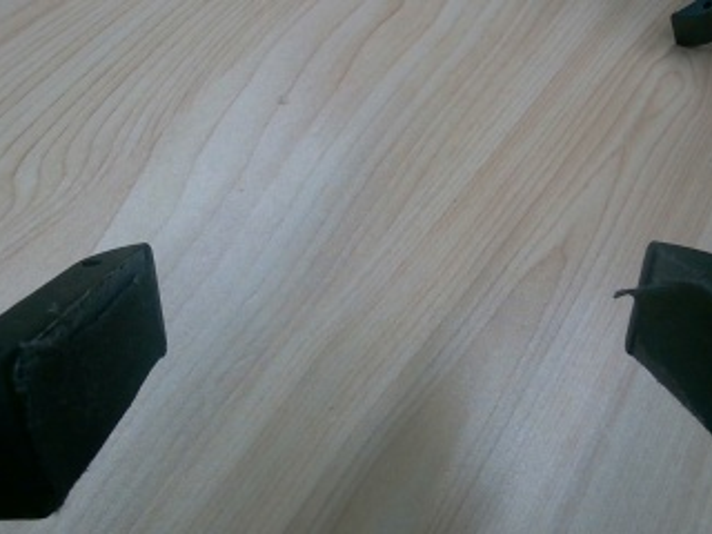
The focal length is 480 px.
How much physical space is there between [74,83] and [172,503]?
15.0 centimetres

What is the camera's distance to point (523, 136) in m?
0.181

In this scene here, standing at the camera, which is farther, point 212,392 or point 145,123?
point 145,123

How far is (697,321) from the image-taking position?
0.073 metres

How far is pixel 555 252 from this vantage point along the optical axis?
0.162 m

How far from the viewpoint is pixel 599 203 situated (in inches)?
6.75

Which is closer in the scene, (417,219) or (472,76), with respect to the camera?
(417,219)

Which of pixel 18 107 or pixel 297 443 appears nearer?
pixel 297 443

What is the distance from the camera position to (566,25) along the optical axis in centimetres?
20.7

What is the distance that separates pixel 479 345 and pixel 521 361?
0.014m

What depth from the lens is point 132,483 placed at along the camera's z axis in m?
0.127

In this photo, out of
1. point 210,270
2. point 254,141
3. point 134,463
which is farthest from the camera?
point 254,141

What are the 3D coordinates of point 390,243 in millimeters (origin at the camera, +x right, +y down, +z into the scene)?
(11, -8, 160)

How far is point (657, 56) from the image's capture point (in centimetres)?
20.4

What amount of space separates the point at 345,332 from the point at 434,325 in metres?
0.028

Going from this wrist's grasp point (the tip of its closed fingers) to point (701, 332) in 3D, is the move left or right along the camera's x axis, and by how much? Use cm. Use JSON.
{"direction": "right", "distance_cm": 4.1}

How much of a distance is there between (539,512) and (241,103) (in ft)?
0.541

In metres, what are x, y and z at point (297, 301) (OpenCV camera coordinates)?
(-0.018, 0.011, 0.150)

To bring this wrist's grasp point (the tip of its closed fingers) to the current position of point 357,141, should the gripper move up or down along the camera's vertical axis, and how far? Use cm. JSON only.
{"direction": "up", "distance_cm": 4.8}

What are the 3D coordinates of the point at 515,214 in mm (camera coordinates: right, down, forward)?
(55, -18, 167)

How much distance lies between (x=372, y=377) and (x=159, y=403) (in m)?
0.061

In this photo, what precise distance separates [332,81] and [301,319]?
96 mm

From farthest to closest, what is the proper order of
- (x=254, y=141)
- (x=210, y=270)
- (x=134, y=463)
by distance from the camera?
(x=254, y=141) → (x=210, y=270) → (x=134, y=463)

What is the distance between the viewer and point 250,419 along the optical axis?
0.136m

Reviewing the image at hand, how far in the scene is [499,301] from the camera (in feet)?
0.507

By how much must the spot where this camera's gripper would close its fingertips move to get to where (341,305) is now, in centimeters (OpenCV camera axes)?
(-1.5, 1.0, 3.9)

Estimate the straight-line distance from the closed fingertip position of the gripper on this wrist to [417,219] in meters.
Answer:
0.057
